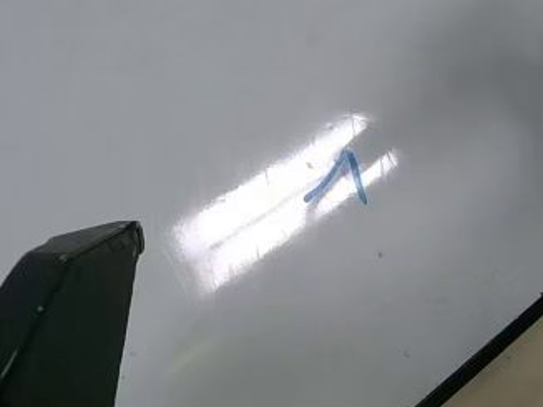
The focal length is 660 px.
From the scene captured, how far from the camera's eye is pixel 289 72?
0.214 metres

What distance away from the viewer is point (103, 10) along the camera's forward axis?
0.207m

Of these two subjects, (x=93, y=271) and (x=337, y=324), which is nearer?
(x=93, y=271)

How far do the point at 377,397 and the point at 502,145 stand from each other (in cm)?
9.9

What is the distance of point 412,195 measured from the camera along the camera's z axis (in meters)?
0.208

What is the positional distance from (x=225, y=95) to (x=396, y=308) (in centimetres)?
8.4

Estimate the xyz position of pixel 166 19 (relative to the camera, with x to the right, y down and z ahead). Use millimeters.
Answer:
(-33, -59, 211)

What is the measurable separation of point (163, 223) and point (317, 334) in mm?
54

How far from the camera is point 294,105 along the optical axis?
0.689 feet

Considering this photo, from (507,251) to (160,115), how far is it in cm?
11.8

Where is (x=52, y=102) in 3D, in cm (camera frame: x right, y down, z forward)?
(-6.3, -3.0, 19.3)

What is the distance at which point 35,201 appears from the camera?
0.181m

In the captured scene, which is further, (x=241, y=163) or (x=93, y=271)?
(x=241, y=163)

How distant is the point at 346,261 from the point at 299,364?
0.110 feet

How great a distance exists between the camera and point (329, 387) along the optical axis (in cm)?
18.2

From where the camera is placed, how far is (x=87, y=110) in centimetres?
19.4

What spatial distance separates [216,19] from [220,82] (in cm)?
2.4

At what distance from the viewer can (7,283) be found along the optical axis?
74 millimetres

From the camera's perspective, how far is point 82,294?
0.078 metres

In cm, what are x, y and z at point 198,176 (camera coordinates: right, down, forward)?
(-2.1, -0.8, 19.5)
